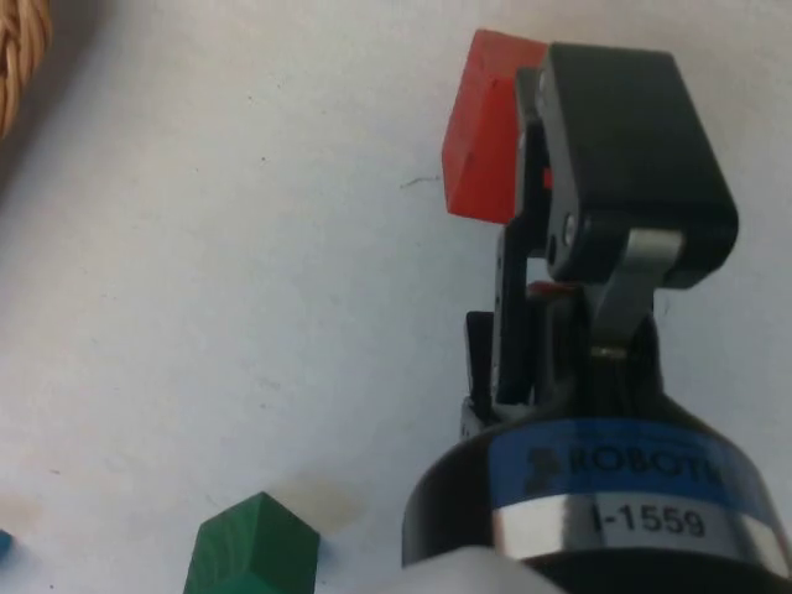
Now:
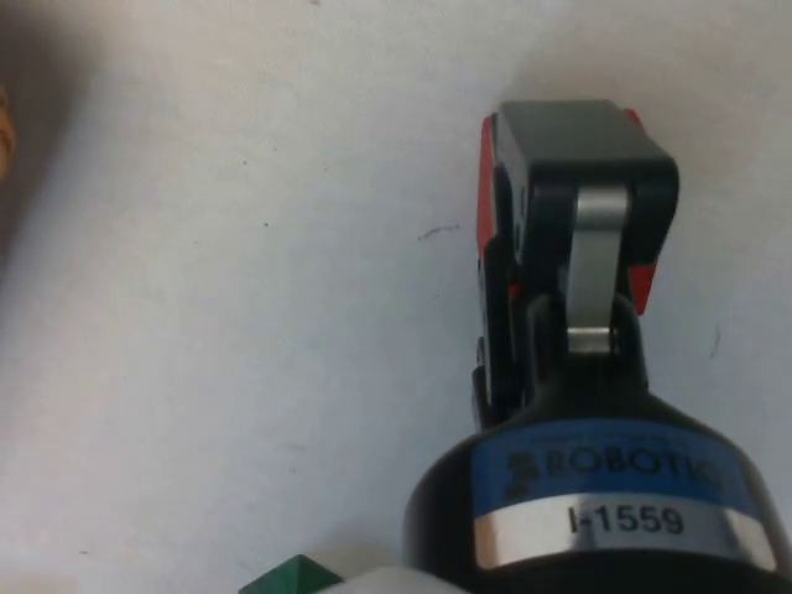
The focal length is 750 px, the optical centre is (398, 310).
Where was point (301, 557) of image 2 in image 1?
[263, 495]
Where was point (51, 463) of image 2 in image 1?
[34, 377]
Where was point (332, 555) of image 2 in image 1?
[293, 495]
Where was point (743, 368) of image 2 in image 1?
[690, 342]
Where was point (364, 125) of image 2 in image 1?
[363, 72]
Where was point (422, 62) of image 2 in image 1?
[421, 17]
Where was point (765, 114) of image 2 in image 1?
[725, 99]
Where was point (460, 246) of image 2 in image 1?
[441, 199]
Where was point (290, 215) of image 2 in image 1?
[286, 153]
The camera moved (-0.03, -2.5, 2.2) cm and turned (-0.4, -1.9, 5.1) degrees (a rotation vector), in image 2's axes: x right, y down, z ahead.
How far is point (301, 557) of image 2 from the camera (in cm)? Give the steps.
In image 1: (263, 495)
Lens distortion: small
Corrected for the turn = (263, 495) rotated by (0.4, 1.9, -5.1) degrees = (305, 499)
Disparity in y = 499 - 557 = -58 px
Pixels from centre = 499 - 310 = 189 px
Depth = (focal length * move down - pixels from centre * move ahead) / disparity = (750 * (-2.5) - 189 * 2.2) / (-58) = (-1875 - 415.8) / (-58) = -2290.8 / (-58) = 39.5 cm
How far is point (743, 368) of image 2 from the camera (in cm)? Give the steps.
In image 1: (690, 342)
Lens distortion: small
Corrected for the turn = (690, 342) rotated by (0.4, 1.9, -5.1) degrees = (720, 310)
Disparity in y = 310 - 368 = -58 px
Pixels from centre = 310 - 310 = 0 px
Depth = (focal length * move down - pixels from centre * move ahead) / disparity = (750 * (-2.5) - 0 * 2.2) / (-58) = (-1875 - 0) / (-58) = -1875 / (-58) = 32.3 cm
